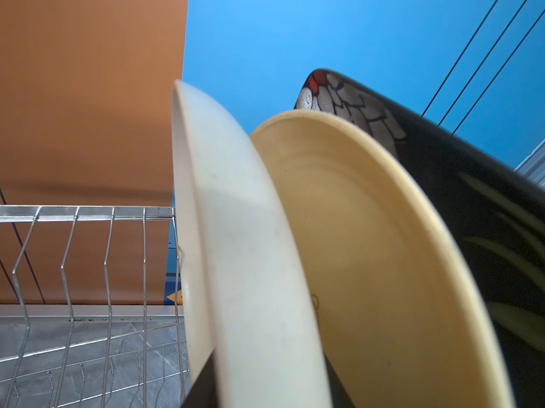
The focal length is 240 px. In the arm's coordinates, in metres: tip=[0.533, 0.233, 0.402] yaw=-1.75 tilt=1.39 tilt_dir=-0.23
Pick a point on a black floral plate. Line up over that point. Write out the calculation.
Black floral plate: at (543, 258)
Spot straight below the gripper: below the image
Gap right in the image ≈ 0.060 m
Gap up in the image ≈ 0.000 m
Image right, in the arm's axes = (cos(yaw), sin(yaw)) = (cos(-1.75), sin(-1.75)) = (-0.178, -0.984)
Image up, in the arm's axes = (-sin(yaw), cos(yaw)) = (0.984, -0.178)
Move = gap right × image right + gap up × image up = 0.060 × (-0.178, -0.984) + 0.000 × (0.984, -0.178) = (-0.011, -0.059) m
New position = tip + move = (0.533, 0.233) + (-0.011, -0.059) = (0.522, 0.174) m
Distance to move = √((-0.011)² + (-0.059)²) = 0.060 m
Lined up already (within 0.02 m)? 0.060 ≥ 0.02, so no
